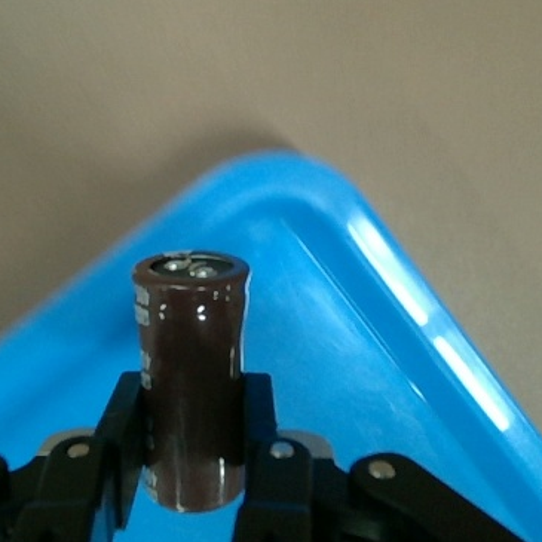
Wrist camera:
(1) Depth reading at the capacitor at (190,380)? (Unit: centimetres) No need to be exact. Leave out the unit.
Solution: 14
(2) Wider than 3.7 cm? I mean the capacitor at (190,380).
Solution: nope
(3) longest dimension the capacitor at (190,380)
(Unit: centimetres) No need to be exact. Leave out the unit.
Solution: 7
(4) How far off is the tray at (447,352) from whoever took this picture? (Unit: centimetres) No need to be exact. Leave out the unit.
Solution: 19
